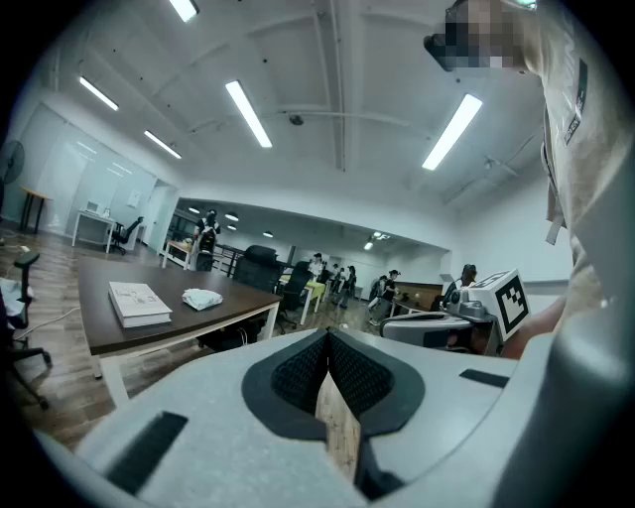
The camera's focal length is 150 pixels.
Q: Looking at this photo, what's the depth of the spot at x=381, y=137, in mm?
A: 2148mm
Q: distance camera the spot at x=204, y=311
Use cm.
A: 53.1cm
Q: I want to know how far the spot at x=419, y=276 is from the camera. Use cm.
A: 407.2cm
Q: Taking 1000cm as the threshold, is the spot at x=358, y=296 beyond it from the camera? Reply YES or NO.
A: NO
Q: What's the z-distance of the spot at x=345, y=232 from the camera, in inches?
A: 211.6in
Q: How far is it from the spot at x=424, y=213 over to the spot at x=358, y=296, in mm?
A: 3458mm
